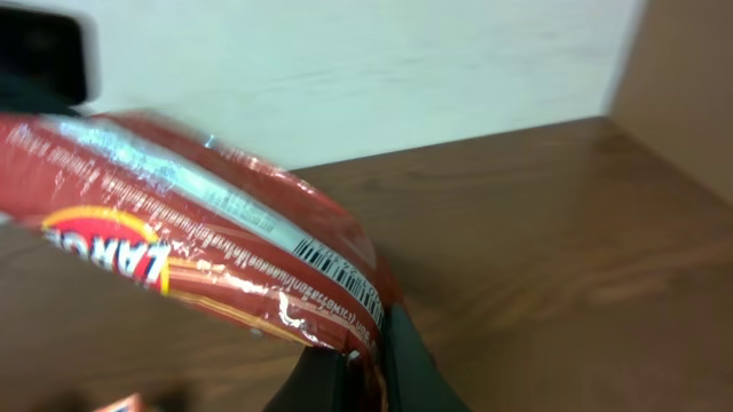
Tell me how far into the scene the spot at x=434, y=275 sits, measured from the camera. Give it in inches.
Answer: Somewhere near 17.4 in.
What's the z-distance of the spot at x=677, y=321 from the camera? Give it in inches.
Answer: Roughly 14.6 in.
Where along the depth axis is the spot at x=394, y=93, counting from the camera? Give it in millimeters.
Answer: 574 mm from the camera.
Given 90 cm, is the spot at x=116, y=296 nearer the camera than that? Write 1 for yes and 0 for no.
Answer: 1
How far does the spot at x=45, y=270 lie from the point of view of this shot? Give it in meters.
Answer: Close to 0.509 m.
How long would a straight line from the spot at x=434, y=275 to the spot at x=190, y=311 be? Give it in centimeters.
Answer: About 29.1 cm apart.
